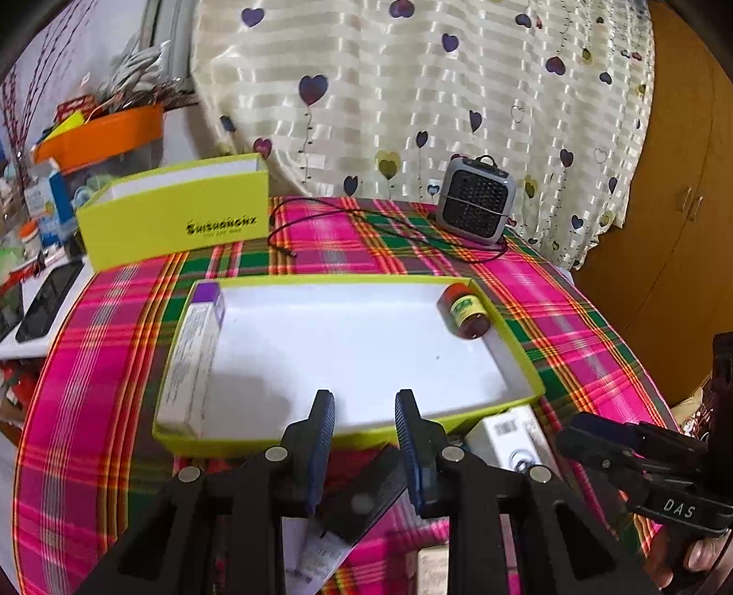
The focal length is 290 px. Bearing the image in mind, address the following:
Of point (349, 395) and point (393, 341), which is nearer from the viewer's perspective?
point (349, 395)

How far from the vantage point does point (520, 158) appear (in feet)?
2.388

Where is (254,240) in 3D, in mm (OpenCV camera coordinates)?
(-151, -79, 371)

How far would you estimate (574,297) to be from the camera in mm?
396

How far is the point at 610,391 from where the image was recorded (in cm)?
24.3

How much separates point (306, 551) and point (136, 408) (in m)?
0.166

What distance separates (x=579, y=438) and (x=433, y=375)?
131 millimetres

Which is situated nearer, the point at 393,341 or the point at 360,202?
the point at 393,341

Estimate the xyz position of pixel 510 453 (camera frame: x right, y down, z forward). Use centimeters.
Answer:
(8.8, 9.2, 14.2)

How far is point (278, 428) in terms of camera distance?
0.178m

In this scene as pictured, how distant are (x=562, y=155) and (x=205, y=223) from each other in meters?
1.071

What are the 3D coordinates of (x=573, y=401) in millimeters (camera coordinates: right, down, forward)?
(213, 101, 229)

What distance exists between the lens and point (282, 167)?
50.2 centimetres

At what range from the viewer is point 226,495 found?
5.9cm

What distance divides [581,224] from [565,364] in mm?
833

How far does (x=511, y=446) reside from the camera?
0.146 metres

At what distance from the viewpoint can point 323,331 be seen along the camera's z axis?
254 mm

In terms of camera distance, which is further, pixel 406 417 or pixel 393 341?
pixel 393 341

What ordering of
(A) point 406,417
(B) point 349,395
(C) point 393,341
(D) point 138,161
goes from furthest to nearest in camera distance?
(D) point 138,161 → (C) point 393,341 → (B) point 349,395 → (A) point 406,417

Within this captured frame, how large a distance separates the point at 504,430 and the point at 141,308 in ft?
1.138

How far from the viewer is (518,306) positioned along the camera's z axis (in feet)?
1.120

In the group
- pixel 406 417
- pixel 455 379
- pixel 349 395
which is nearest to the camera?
pixel 406 417

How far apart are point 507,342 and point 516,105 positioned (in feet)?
2.369
